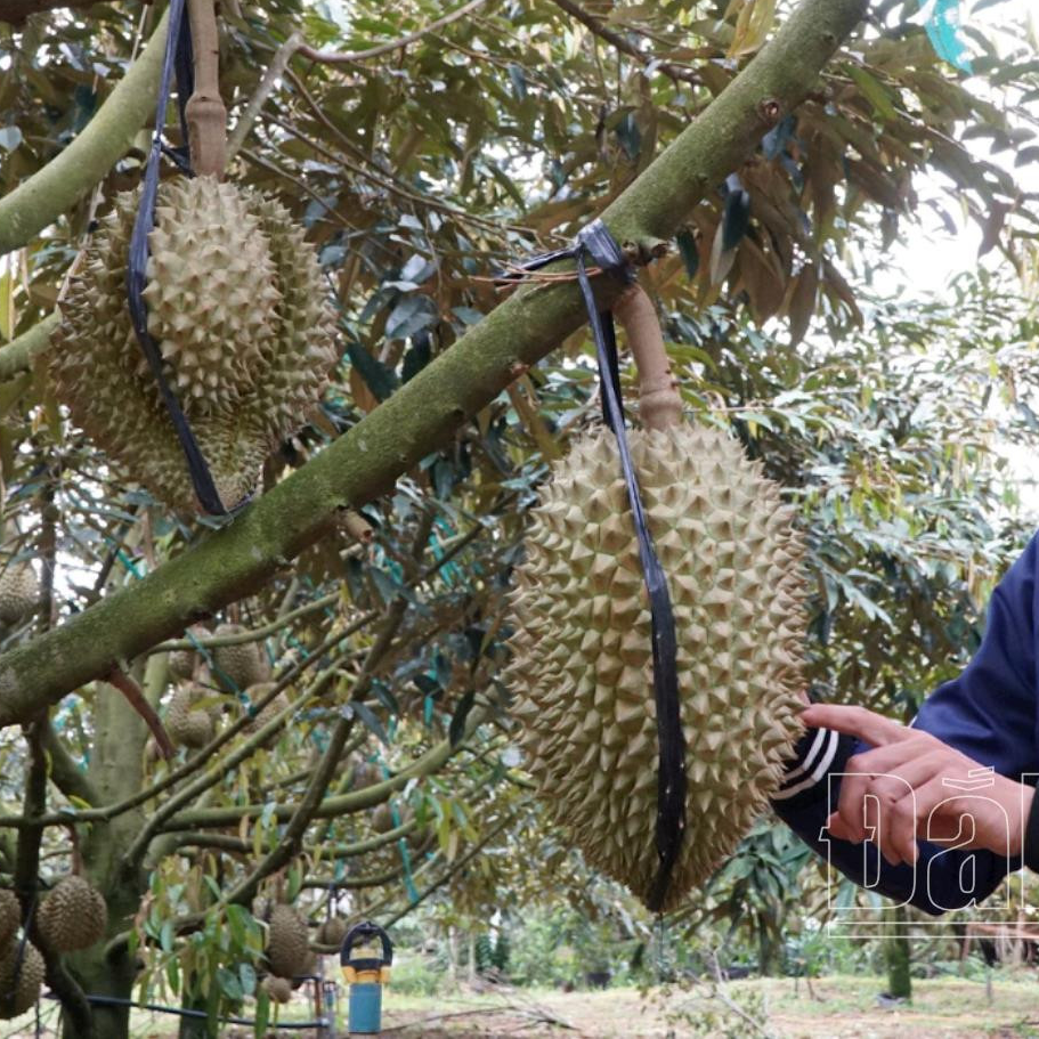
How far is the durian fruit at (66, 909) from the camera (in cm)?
503.1
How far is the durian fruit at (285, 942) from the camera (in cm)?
609.4
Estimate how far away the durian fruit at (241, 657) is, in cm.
532.4
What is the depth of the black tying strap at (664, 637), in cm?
93.8
